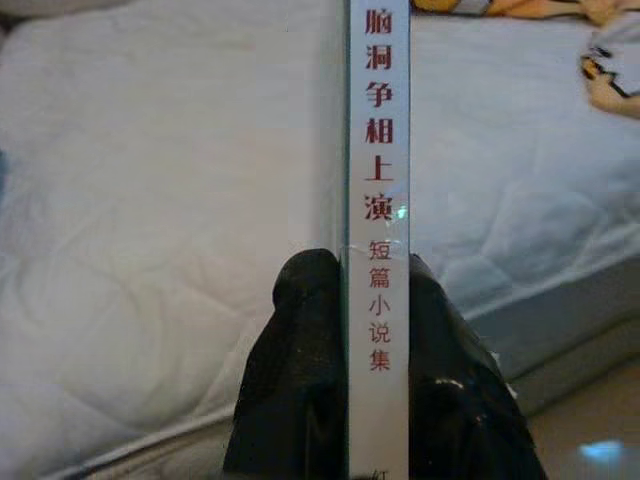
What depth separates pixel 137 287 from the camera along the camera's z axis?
1.170ft

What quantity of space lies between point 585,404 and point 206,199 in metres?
0.857

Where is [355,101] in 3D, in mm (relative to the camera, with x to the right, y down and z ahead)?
(5, -23, 67)

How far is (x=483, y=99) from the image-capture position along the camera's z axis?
1.670 ft

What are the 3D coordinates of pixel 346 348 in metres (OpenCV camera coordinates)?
(0.004, 0.016, 0.063)

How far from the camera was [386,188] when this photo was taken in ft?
0.219

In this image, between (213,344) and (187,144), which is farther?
(187,144)

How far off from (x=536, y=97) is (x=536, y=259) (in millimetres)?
220

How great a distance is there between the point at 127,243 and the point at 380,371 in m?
0.378

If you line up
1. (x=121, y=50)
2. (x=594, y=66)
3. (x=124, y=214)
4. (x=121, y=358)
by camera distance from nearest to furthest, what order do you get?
1. (x=121, y=358)
2. (x=124, y=214)
3. (x=594, y=66)
4. (x=121, y=50)

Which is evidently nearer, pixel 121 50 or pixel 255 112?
pixel 255 112

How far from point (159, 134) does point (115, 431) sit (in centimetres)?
35.8

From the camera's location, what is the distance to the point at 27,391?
1.044 feet

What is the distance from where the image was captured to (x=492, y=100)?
507mm

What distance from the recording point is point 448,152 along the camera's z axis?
44.5 cm

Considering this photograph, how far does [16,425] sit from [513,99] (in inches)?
23.51

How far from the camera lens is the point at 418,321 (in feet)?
0.217

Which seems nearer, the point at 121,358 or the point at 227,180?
the point at 121,358

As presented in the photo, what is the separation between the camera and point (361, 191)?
0.067m

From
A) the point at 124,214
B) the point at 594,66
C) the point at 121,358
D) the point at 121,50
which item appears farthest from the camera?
the point at 121,50

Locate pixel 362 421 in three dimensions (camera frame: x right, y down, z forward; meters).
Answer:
(0.006, 0.027, 0.061)

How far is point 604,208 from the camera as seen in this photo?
42.4 cm

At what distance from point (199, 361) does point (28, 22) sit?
1.084 metres
